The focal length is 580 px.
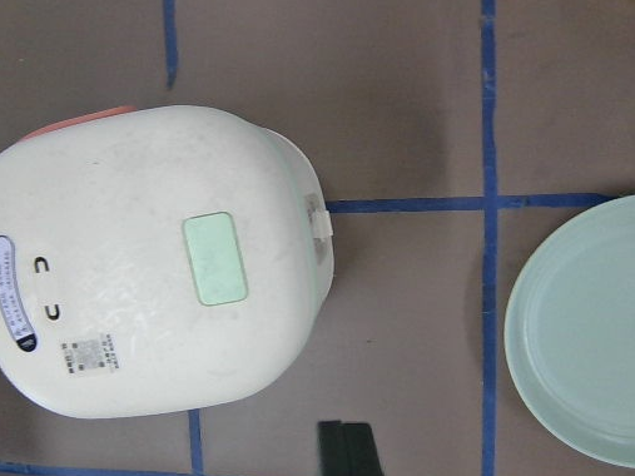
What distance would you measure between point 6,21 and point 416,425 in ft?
1.58

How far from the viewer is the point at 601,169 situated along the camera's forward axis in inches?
17.03

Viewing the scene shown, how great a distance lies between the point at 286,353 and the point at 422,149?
0.22 meters

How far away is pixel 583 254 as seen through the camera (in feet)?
1.41

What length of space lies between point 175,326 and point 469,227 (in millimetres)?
251

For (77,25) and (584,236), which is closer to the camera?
(584,236)

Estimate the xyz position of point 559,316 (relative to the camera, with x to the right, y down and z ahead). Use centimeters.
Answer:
(18.0, 5.9, 43.9)

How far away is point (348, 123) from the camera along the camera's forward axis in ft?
1.49

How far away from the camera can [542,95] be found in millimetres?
432

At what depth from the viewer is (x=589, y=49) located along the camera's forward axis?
424 millimetres

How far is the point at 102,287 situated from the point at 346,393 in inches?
9.92

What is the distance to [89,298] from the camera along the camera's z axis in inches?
11.78

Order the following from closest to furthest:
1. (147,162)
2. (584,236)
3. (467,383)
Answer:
(147,162) → (584,236) → (467,383)

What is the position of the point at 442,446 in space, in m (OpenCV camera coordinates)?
(0.102, 0.170, 0.476)

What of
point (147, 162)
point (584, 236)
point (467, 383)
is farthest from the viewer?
point (467, 383)

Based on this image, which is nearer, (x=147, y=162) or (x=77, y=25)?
(x=147, y=162)

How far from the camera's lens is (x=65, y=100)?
0.49 m

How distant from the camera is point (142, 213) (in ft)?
0.95

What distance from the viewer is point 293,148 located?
0.41m

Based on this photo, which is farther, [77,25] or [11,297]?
[77,25]

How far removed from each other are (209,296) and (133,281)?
0.04m

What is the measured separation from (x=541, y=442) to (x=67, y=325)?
36.8 cm

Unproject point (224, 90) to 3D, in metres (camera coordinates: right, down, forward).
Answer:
(-0.074, -0.118, 0.467)
